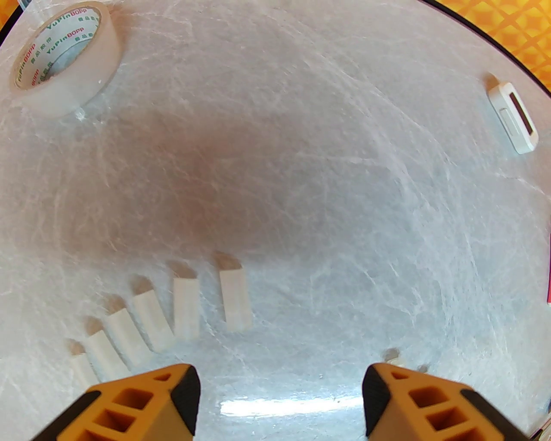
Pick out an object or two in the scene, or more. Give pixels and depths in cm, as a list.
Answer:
- tape roll [64, 60]: 15.9 cm

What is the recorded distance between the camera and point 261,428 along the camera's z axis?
0.170 meters

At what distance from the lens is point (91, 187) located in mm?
162

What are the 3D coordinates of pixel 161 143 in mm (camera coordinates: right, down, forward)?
(-74, -58, 173)

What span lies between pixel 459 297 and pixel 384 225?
4.07 inches

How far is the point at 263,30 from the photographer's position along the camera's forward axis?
0.191 metres

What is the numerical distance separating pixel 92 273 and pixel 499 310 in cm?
36.0

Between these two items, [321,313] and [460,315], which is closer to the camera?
[321,313]

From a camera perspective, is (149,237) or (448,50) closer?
(149,237)

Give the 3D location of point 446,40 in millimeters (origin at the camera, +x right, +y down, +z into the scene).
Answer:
(207, -231, 235)

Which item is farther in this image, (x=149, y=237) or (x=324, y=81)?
(x=324, y=81)

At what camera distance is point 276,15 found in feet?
0.639

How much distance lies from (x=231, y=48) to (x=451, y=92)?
21.6 centimetres

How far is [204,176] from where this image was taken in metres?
0.176

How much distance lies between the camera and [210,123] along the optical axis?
17.9cm

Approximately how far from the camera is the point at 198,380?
3.59 inches

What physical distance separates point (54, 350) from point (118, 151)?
6.00 inches

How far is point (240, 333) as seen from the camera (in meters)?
0.174
